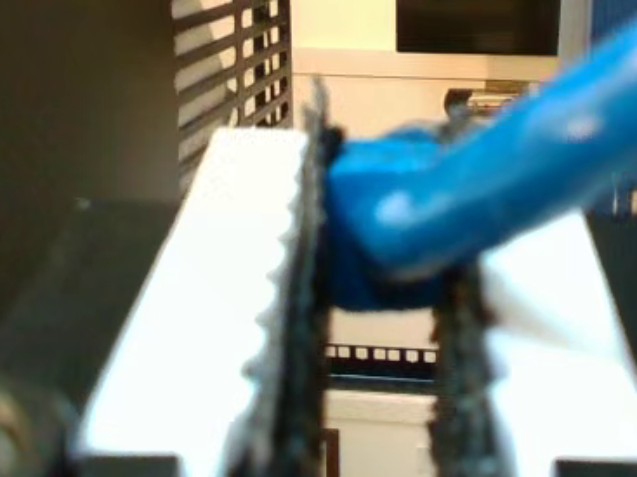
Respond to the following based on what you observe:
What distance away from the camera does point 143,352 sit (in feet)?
0.260

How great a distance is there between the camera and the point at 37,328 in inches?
3.24

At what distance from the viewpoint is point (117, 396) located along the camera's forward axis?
0.246 feet

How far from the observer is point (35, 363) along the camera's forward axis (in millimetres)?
79

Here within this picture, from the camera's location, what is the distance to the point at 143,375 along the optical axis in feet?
0.253

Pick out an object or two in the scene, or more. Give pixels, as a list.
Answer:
- cable (575, 127)

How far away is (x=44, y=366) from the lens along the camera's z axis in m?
0.078

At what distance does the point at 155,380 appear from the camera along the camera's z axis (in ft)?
0.250
